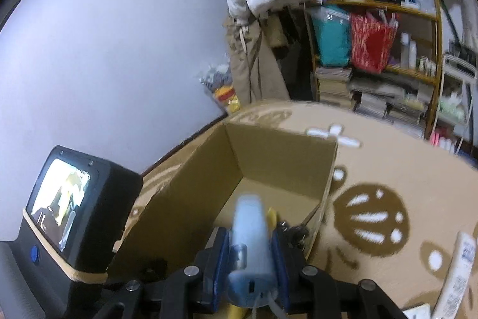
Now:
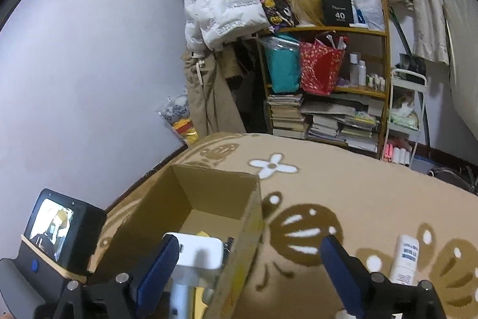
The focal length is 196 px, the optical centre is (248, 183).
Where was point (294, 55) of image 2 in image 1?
[345, 28]
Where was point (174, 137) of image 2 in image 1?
[214, 105]
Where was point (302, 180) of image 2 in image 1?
[365, 157]
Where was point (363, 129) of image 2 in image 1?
[411, 114]
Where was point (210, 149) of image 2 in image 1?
[260, 116]
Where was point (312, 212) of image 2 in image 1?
[379, 194]
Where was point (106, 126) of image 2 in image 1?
[142, 92]
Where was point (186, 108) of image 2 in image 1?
[228, 75]
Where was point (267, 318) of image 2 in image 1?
hidden
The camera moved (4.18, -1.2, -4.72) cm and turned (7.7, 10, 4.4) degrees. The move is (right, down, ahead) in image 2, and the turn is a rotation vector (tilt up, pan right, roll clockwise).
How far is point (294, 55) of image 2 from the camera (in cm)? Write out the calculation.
Match in image 1: (345, 28)
Lens distortion: too large to triangulate
Estimated depth ~ 79.2 cm
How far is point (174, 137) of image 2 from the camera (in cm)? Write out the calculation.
Match in image 1: (214, 105)
Lens distortion: too large to triangulate
Estimated depth ~ 131.0 cm
